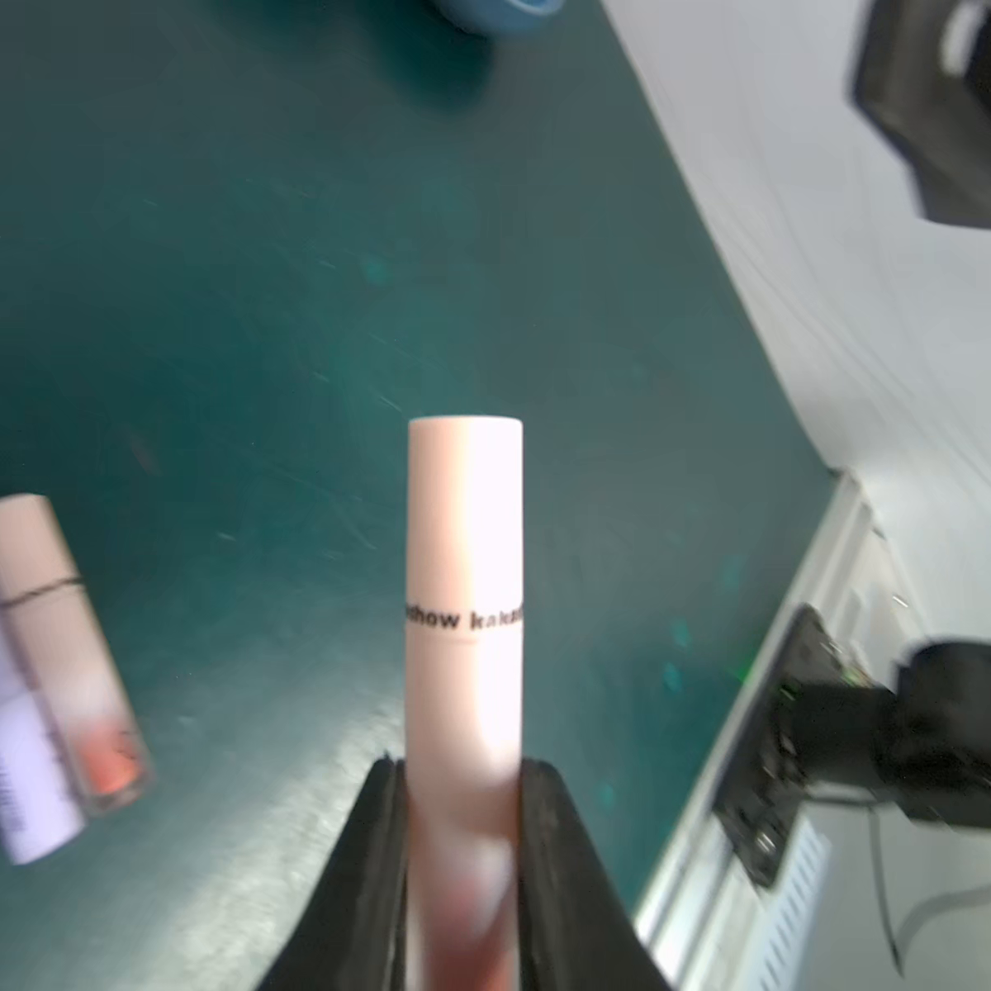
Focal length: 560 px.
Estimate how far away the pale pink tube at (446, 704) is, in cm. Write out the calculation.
Real size ≈ 1.8 cm
Endpoints: (406, 704), (521, 704)
Size in the image = 521 − 406 = 115 px
Depth = focal length × real size ÷ size in the image = 560 × 1.8 ÷ 115 = 8.8 cm
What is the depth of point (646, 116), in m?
0.498
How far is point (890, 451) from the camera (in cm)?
54.1
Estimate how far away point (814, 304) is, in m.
0.526
